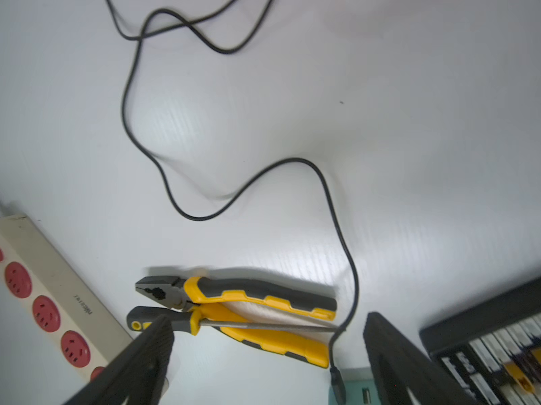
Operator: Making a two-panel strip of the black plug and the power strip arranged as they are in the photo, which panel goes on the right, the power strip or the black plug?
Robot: The black plug.
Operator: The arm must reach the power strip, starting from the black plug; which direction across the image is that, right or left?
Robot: Left.
